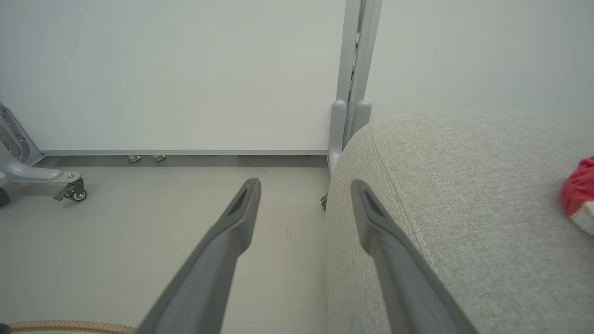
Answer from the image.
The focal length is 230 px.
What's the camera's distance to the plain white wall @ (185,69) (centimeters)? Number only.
55.2
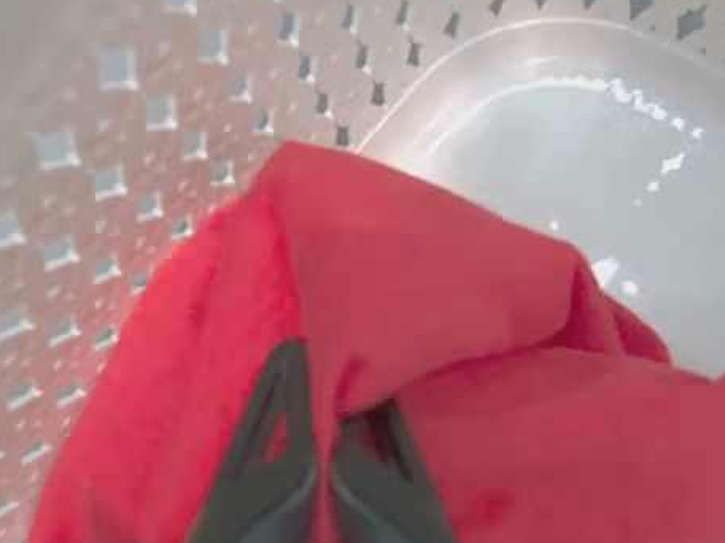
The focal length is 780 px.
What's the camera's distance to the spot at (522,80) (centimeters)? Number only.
19.9
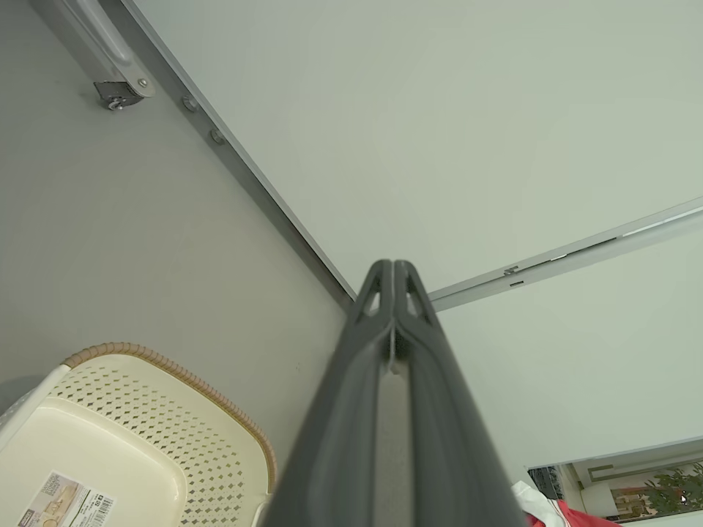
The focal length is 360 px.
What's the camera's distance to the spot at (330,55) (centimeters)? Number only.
63.8
